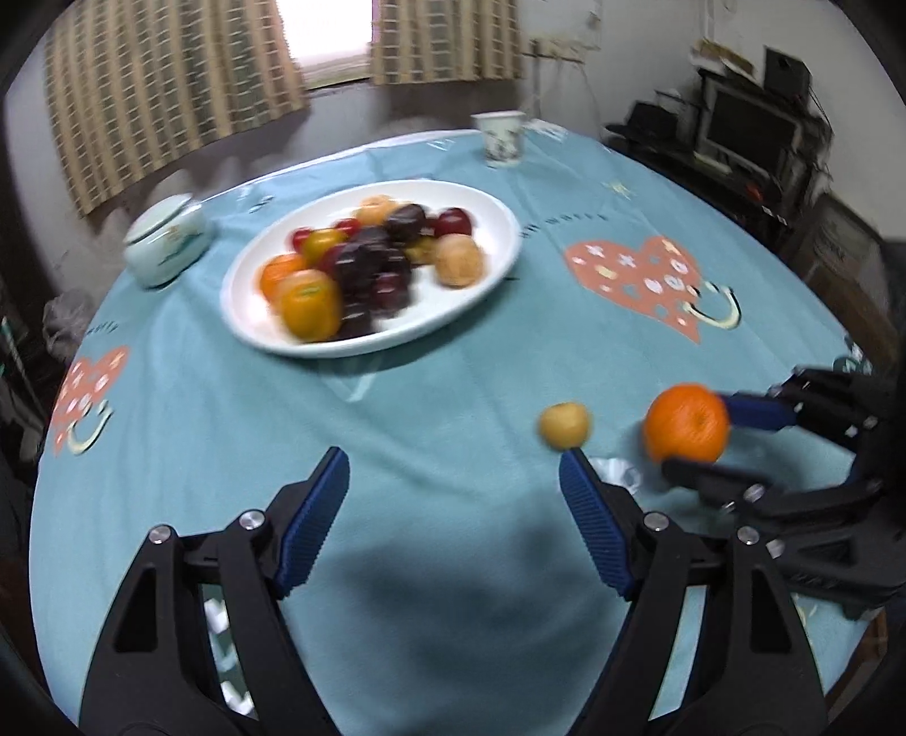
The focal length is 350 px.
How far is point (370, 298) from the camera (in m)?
0.228
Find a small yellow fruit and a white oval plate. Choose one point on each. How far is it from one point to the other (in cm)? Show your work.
Small yellow fruit: at (565, 425), depth ≈ 16.6 cm
White oval plate: at (499, 266), depth ≈ 22.5 cm
Gap in the image plane ≈ 9.8 cm
Depth gap = 22.5 - 16.6 = 5.9 cm
Distance = √(gap in the image plane² + depth gap²) = √(9.8² + 5.9²) = 11.4 cm
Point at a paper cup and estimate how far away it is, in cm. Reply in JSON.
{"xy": [501, 139], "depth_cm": 41.9}
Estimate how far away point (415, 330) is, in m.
0.203
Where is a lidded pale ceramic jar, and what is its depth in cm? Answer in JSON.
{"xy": [165, 241], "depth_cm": 29.1}
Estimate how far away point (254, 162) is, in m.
0.831
